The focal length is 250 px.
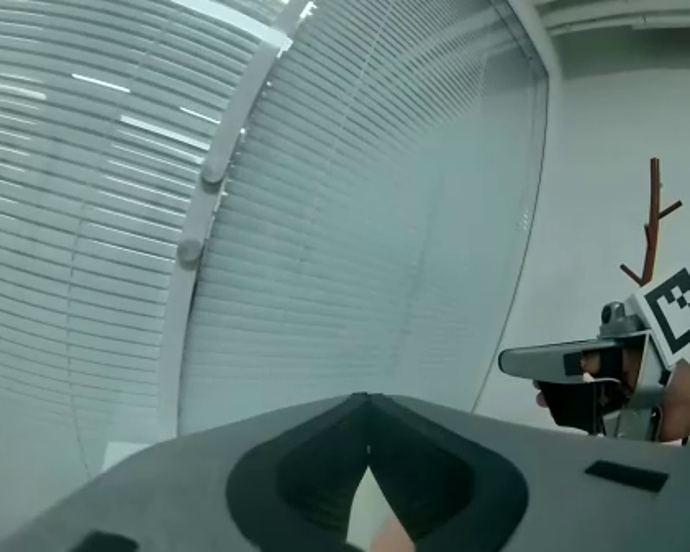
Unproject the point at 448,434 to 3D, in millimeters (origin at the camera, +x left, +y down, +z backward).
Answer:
(-31, 50, -65)

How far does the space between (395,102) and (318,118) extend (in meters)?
0.189

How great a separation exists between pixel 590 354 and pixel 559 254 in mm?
980

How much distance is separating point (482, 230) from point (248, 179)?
26.53 inches

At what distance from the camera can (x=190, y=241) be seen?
1.019 feet

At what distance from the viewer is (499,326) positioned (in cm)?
90.4

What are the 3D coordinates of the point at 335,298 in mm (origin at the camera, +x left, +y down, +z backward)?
(19, 44, -470)

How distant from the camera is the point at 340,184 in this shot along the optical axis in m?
0.426

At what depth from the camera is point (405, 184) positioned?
0.503 m

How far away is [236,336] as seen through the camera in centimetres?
38.6

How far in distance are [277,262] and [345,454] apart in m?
0.344

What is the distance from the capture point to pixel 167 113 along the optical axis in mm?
260

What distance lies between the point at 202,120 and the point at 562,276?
1.215 meters

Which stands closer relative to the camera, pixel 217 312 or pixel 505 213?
pixel 217 312

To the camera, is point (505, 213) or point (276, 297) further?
point (505, 213)

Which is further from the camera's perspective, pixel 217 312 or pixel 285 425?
pixel 217 312

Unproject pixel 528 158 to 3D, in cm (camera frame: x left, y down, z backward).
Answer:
(-75.7, -49.7, -81.3)

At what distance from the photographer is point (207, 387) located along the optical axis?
372mm

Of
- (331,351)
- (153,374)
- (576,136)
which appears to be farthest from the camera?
(576,136)

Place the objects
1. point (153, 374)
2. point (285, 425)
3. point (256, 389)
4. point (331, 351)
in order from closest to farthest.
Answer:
point (285, 425), point (153, 374), point (256, 389), point (331, 351)

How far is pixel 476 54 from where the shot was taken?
0.548m

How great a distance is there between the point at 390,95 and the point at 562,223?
0.927m

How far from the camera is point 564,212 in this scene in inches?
32.04
